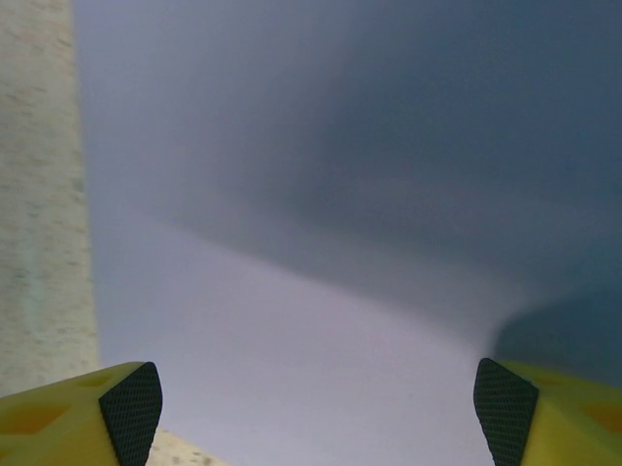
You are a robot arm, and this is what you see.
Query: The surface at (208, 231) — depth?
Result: 13.2 cm
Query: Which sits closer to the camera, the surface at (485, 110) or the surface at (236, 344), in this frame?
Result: the surface at (485, 110)
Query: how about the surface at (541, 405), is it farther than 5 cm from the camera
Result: yep
